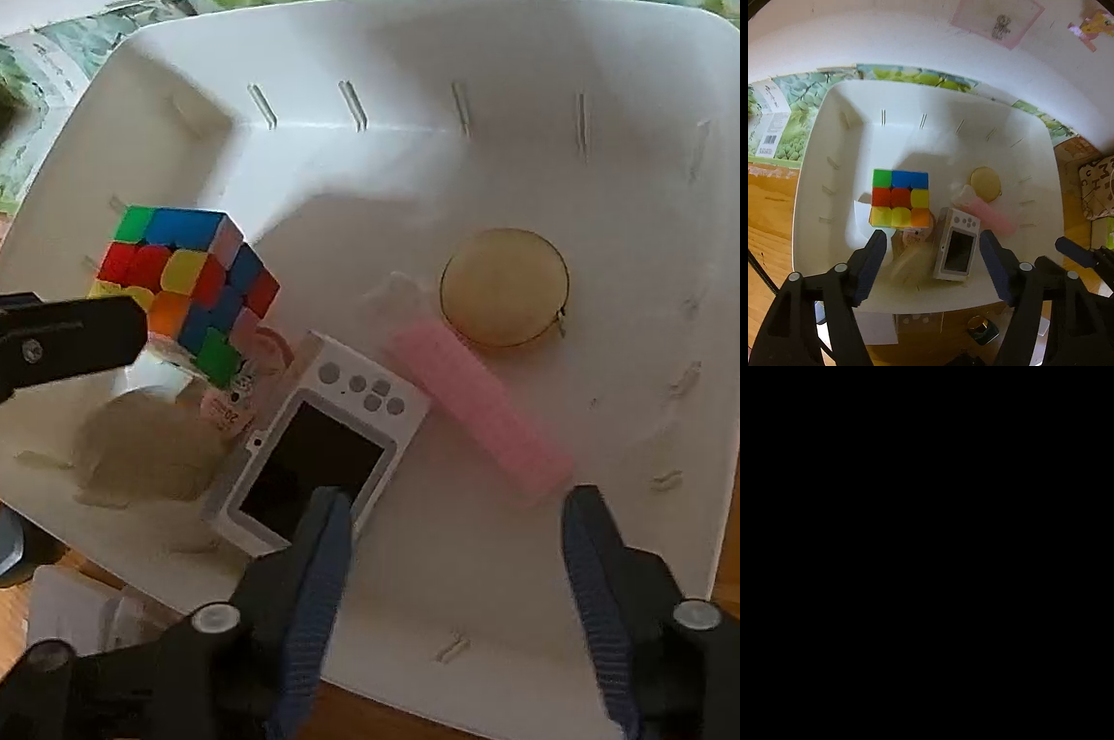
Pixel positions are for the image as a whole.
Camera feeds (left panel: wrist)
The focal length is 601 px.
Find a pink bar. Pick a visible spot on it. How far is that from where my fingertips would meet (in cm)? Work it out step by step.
Where the fingertips would meet: at (464, 514), depth ≈ 12.9 cm
Pink bar: at (478, 405), depth ≈ 21.9 cm
Ahead = object depth - fingertip depth = 21.9 - 12.9 = 9.0 cm
Right of the fingertips ≈ 0.6 cm
Down from the fingertips ≈ -1.6 cm
Distance = √(ahead² + right² + down²) = √(9.0² + 0.6² + (-1.6)²) = 9.2 cm
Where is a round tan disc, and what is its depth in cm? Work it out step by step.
Location: (506, 289)
Opposite edges: (445, 322), (563, 258)
Apparent size = √((563 - 445)² + (322 - 258)²) = 134 px
Actual size ≈ 5.4 cm
Depth = focal length × actual size / apparent size = 601 × 5.4 / 134 = 24.2 cm
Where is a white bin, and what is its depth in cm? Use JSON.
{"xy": [729, 284], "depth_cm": 15.6}
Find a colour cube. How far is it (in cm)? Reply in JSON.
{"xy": [187, 284], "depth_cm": 20.4}
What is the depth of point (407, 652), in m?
0.175
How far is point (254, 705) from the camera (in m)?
0.064
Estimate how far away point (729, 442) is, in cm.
13.3
